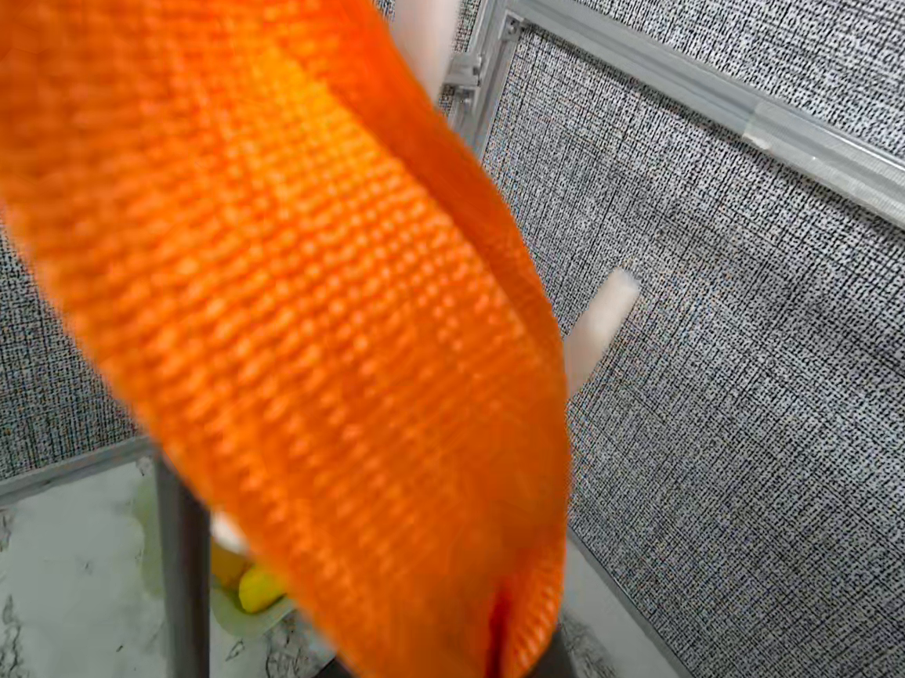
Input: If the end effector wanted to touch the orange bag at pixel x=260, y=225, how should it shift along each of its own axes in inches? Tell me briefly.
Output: That's 0.9 in to the left, 2.7 in up and 0.6 in back.
